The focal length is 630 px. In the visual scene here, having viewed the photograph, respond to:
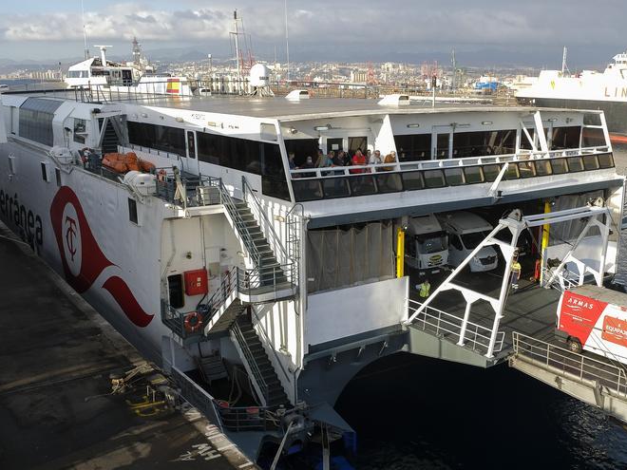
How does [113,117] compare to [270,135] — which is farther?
[113,117]

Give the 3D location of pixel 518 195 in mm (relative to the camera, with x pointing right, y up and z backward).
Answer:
(6400, 1248, -19464)

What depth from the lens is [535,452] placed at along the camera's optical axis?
19747 mm

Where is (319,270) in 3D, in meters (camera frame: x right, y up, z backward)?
(0.18, -0.97, -17.48)

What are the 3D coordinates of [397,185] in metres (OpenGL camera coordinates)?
(2.40, 1.41, -17.89)

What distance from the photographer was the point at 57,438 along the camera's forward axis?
567 inches

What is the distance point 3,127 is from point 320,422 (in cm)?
1079

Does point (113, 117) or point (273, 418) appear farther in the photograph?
point (113, 117)

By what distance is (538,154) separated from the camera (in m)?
20.5

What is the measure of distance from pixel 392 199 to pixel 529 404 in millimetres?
9968

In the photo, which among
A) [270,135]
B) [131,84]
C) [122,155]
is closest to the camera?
[270,135]

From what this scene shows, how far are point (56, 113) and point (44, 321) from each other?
15391mm

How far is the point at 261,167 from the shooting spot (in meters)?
17.9

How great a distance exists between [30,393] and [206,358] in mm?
5286

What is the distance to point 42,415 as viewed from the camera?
15324 millimetres

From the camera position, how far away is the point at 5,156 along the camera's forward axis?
1552 inches

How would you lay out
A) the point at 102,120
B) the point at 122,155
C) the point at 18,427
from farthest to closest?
the point at 102,120
the point at 122,155
the point at 18,427

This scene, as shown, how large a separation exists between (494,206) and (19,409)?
16743mm

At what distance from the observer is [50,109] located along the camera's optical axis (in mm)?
33944

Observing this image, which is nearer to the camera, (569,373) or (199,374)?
(569,373)

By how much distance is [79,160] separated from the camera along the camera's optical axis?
26.9 meters

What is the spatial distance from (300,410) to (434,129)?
32.2ft

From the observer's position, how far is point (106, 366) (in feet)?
58.3
